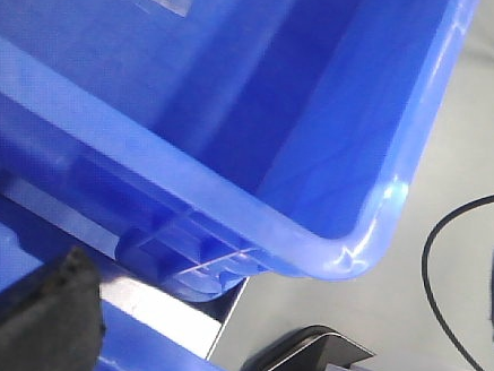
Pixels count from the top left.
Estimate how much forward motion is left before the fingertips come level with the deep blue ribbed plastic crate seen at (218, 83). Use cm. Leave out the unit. 26.0
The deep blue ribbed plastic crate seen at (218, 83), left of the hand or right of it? left
